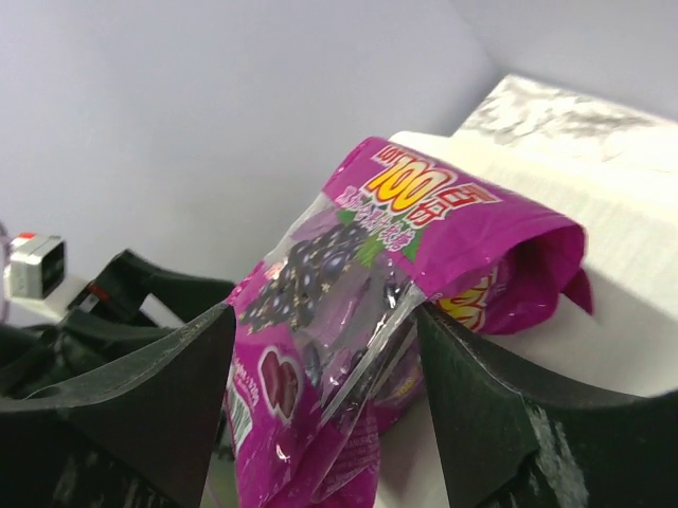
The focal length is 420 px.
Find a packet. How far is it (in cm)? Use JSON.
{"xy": [400, 232], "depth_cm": 17.0}
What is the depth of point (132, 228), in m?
0.770
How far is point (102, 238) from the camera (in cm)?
76.3
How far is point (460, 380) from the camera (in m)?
0.094
